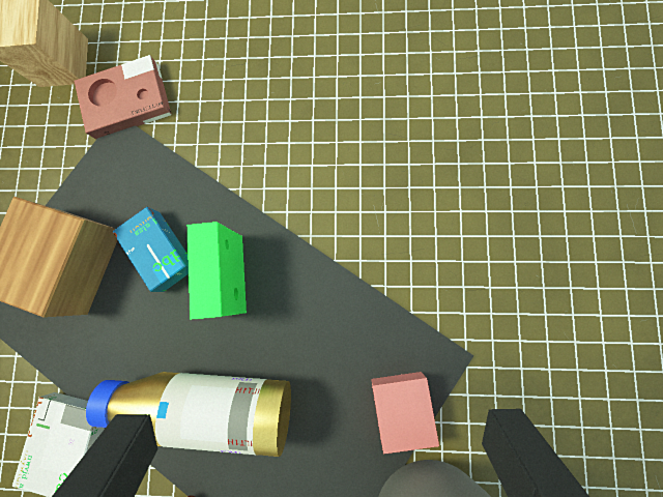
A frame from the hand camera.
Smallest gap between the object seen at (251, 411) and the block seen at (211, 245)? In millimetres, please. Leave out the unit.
40
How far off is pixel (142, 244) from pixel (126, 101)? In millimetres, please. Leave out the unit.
124
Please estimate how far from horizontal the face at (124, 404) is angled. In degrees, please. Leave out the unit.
28
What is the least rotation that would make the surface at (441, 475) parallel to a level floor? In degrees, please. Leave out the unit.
83
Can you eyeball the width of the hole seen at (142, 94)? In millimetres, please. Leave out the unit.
10
